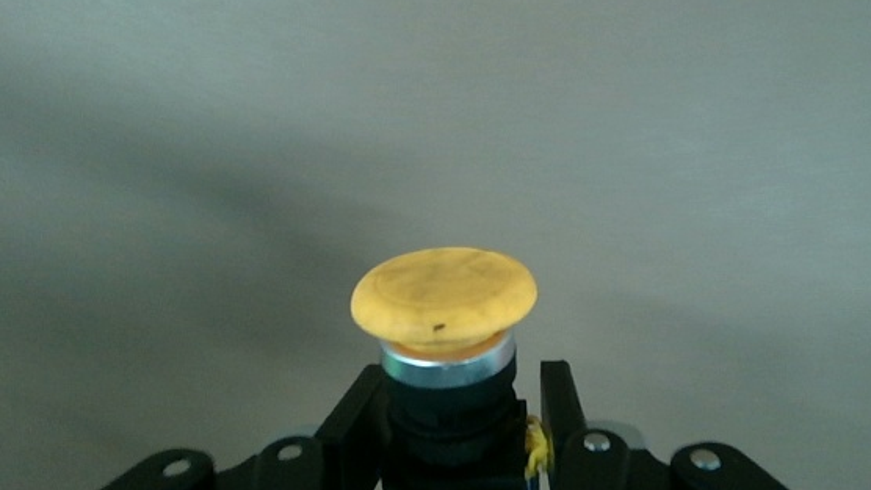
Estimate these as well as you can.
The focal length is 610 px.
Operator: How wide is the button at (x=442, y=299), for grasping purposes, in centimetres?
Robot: Something like 3.8 cm.
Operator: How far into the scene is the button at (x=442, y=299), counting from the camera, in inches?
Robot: Around 4.8 in.
